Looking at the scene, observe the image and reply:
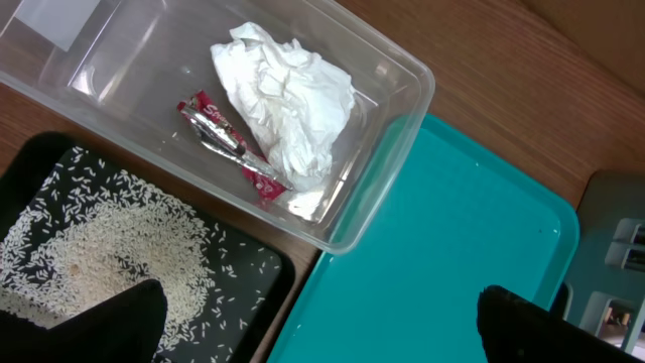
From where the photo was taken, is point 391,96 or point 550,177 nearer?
point 391,96

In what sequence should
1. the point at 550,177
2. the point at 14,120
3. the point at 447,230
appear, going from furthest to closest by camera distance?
the point at 550,177 > the point at 447,230 > the point at 14,120

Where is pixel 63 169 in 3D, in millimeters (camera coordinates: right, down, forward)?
(-254, -12, 316)

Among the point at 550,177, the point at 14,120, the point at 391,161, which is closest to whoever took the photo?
the point at 391,161

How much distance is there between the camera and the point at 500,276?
41.8cm

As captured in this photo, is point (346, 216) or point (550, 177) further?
point (550, 177)

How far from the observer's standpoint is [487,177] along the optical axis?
0.41m

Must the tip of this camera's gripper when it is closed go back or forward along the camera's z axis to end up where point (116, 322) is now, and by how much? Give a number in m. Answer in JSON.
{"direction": "back", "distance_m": 0.022}

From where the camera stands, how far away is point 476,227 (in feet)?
1.35

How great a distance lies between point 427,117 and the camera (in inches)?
15.12

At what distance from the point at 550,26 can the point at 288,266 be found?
18.44 inches

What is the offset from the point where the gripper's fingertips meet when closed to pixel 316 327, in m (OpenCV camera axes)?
(-0.007, 0.129, 0.273)

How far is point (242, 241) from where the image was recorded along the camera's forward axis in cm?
35.2

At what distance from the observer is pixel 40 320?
1.024ft

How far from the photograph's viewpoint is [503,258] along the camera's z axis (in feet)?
1.38

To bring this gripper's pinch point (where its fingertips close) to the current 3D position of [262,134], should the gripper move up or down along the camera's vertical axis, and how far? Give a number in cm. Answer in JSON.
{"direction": "up", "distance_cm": 8.1}

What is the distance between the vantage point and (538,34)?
436 mm

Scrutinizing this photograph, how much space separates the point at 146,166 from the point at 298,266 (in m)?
0.19

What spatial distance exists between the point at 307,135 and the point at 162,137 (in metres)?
0.15

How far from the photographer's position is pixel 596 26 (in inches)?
16.31

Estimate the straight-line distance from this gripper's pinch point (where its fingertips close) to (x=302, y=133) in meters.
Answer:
0.24

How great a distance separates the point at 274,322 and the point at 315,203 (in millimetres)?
138

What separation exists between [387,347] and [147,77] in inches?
15.71

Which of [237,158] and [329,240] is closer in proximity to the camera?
[237,158]

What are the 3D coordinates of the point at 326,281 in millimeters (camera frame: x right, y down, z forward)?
(2, 112, 371)

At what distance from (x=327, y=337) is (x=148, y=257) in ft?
0.69

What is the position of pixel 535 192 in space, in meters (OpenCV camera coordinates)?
(0.275, 0.012, 0.423)
